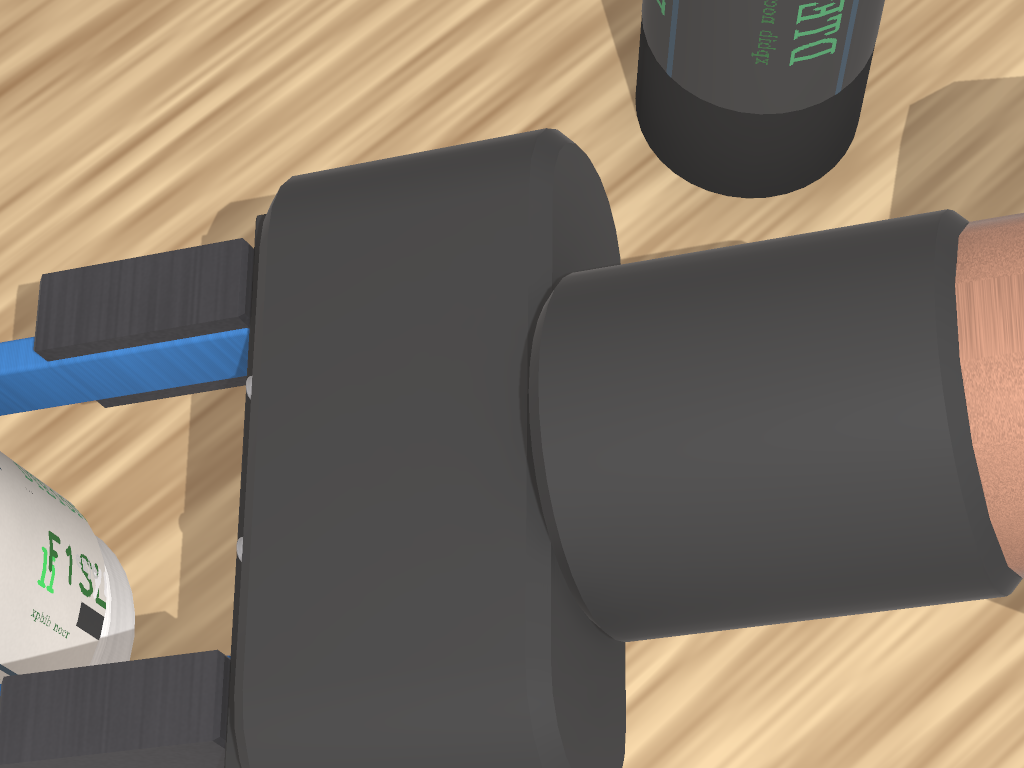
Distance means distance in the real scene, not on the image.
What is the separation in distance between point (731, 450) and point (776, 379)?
1.5cm

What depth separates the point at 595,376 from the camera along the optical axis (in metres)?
0.475

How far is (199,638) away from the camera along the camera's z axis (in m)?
0.642

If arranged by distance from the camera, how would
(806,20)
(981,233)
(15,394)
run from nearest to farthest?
(981,233)
(15,394)
(806,20)

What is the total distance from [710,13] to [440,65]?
0.108 m

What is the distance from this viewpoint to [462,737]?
473 mm

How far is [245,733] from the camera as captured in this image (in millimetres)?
487

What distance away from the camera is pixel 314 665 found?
485 mm

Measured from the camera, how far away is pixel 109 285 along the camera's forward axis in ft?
1.807

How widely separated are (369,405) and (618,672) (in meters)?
0.069

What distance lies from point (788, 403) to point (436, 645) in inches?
3.03

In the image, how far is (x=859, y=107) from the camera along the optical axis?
693 millimetres

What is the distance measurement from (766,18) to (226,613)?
19.2 centimetres

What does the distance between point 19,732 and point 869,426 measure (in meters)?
0.177

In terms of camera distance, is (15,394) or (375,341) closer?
(375,341)

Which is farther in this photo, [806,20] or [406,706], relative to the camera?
[806,20]

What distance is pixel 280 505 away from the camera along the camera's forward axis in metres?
0.502

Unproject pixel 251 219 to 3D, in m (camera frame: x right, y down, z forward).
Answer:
(-0.068, -0.043, 0.696)

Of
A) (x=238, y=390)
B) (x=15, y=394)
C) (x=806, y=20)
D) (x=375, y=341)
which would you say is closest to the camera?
(x=375, y=341)

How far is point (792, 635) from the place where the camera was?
64.2 cm

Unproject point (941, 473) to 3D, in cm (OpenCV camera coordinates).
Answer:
(7.3, 1.5, 45.4)

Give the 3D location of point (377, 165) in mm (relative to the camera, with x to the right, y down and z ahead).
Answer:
(-27, -44, 534)

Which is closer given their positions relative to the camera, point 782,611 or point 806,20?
point 782,611
